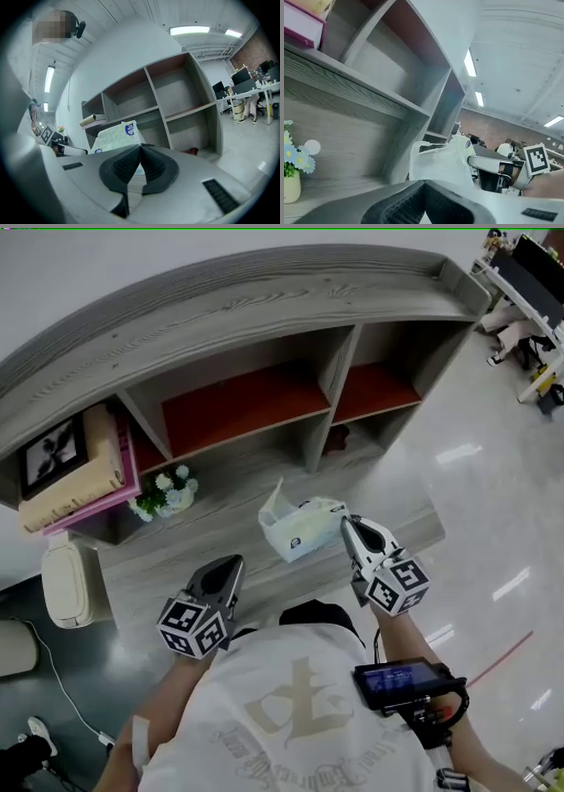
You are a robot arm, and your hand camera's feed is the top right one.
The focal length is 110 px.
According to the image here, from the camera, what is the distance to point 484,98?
4219 mm

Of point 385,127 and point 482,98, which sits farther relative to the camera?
point 482,98

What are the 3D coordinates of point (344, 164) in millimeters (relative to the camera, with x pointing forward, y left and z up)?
(323, 280, -180)

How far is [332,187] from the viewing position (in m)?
0.256

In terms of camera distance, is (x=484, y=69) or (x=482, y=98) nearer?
(x=484, y=69)

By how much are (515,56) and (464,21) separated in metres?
2.025

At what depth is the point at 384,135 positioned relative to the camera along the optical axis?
1.425 feet

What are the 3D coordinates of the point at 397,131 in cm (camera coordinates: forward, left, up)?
(47.9, 11.9, -8.6)

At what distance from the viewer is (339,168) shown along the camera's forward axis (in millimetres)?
306

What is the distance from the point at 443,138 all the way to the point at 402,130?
0.266 m

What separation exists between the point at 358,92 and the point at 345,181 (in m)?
0.321

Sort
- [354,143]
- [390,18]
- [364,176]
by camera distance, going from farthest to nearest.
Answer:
[364,176] → [354,143] → [390,18]

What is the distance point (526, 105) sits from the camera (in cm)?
306.4

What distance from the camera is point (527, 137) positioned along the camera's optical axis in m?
3.768

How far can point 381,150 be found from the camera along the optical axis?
44.0 cm

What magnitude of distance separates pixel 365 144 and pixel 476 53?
2865 millimetres

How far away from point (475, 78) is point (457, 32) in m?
3.043

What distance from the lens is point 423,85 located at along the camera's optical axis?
479mm

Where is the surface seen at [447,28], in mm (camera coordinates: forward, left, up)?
(556, -134, 477)

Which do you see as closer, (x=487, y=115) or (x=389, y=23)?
(x=389, y=23)

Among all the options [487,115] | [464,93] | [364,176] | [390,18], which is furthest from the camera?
[487,115]

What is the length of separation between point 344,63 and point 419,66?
14.09 inches

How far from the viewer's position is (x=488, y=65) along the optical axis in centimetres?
251.9
